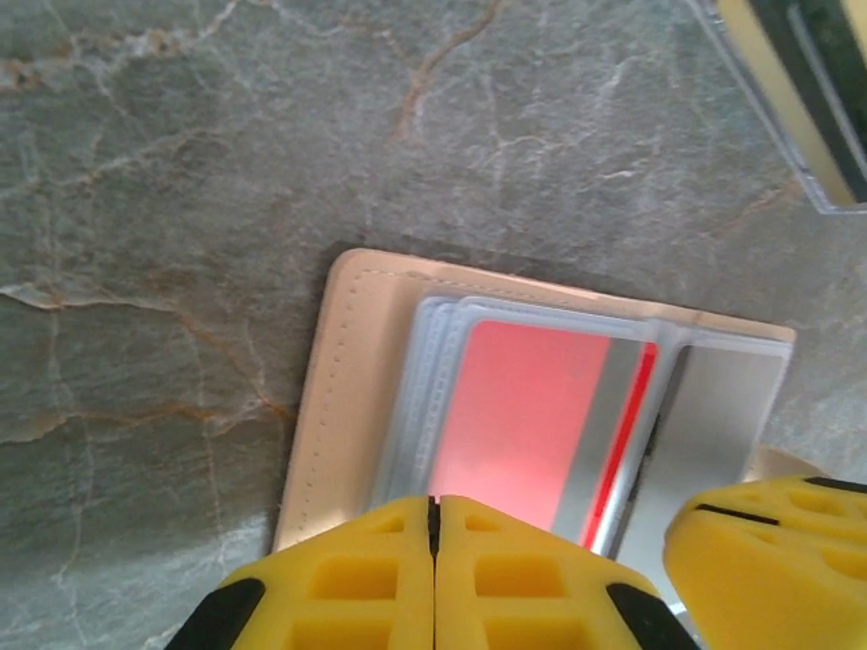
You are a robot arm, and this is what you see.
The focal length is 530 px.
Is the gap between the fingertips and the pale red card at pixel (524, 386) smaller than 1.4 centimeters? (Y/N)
N
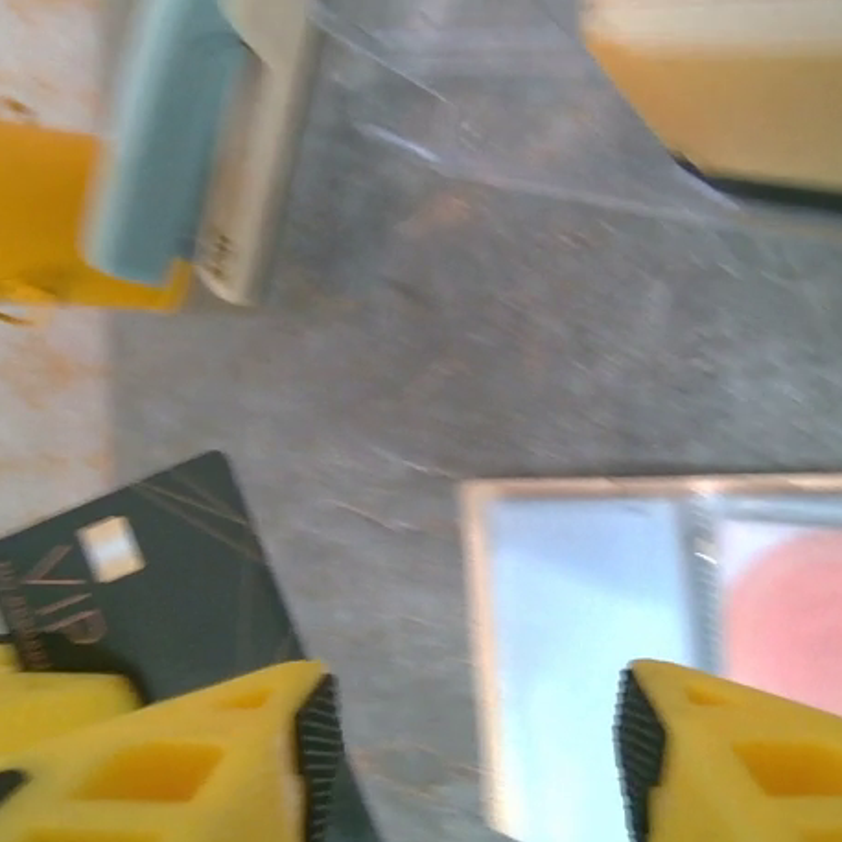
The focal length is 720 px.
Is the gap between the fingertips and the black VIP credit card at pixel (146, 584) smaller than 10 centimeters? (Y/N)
Y
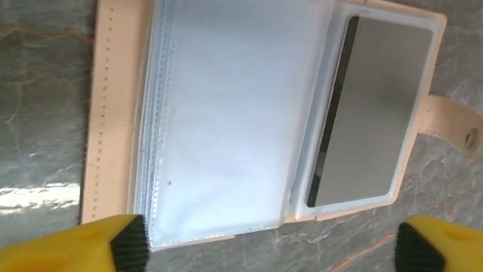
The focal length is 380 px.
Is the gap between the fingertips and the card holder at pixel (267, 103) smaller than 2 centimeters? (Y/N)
N
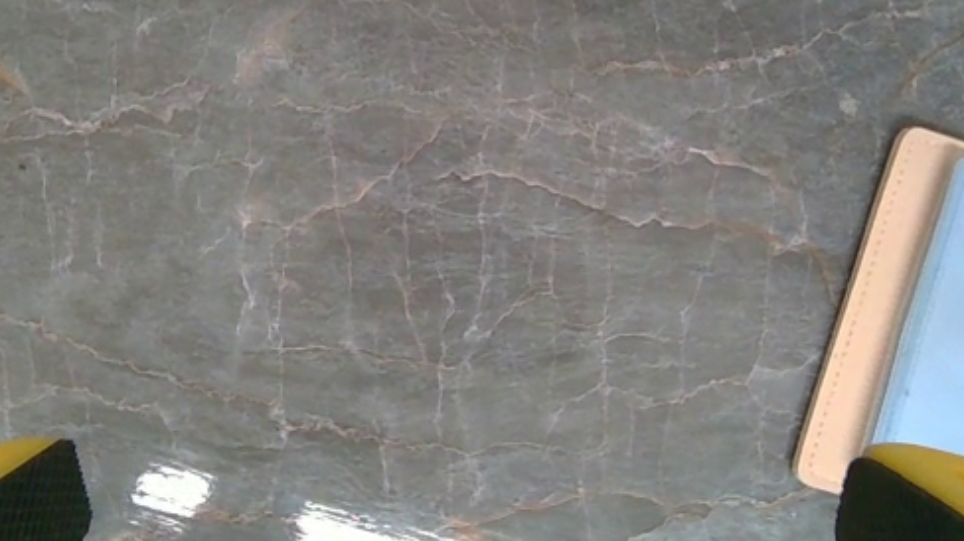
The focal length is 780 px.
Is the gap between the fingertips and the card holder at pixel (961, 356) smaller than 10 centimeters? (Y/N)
N
